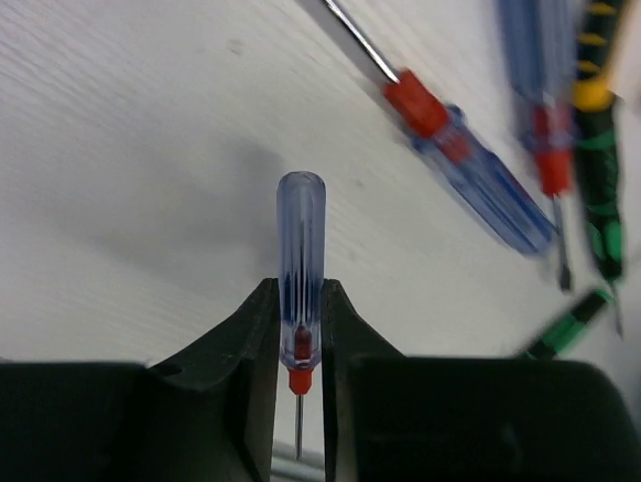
The camera is separated from the blue-handled screwdriver seen at (x=301, y=248) by 13.5cm.
The camera is separated from the spot at (x=43, y=272) by 15.1cm.
The camera is separated from the spot at (x=453, y=229) by 18.6cm.
The camera is separated from the spot at (x=139, y=302) by 16.5cm.
The camera is separated from the spot at (x=491, y=246) by 19.5cm.
The camera is separated from the spot at (x=141, y=236) by 15.3cm.
The distance separating the spot at (x=452, y=350) and the blue-handled screwdriver seen at (x=301, y=248) is roughly 12.5cm.
